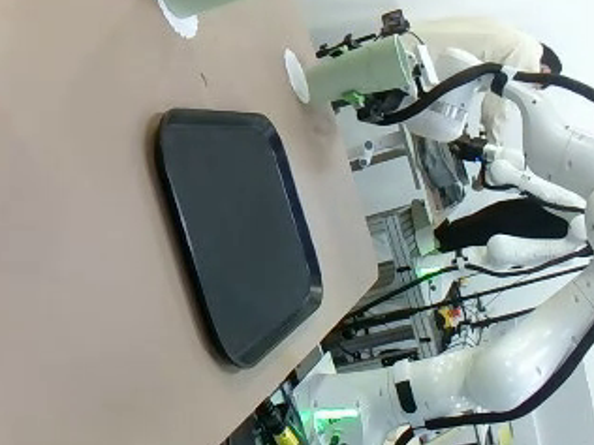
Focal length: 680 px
Prompt: Could you estimate how far point (113, 228) is from the camera? Reply in plain English.
Response: It's about 53cm away.

Prompt: how far away is point (164, 115) from the camera in this shot
Reply in plain English.
Response: That's 65cm.

Prompt: Please report the distance between the lens and point (294, 252). Reply in plain English.
Response: Around 93cm.

Prompt: I want to know how far point (85, 6) is from the camera. Reply in plain English.
Response: Looks like 59cm.

Prompt: How do point (564, 340) and point (115, 337) compare, which is closer to the camera? Reply in plain English.
Response: That would be point (115, 337).

Prompt: Determine the distance from point (85, 6) to point (115, 337). Reply in plain English.
Response: About 31cm, straight-line.

Prompt: Now find how far point (294, 252) is from point (164, 115). Reply in plain English.
Response: roughly 34cm

Prompt: What distance separates point (230, 94) from the camera? Reply in plain English.
Response: I'd estimate 86cm.

